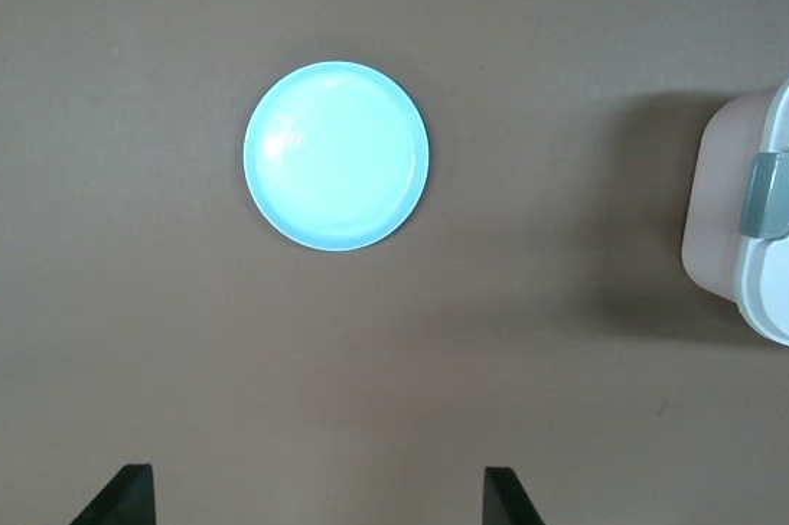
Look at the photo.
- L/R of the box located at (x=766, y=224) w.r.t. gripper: Right.
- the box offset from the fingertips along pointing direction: 27.2 centimeters.
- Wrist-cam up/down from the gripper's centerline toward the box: Up.
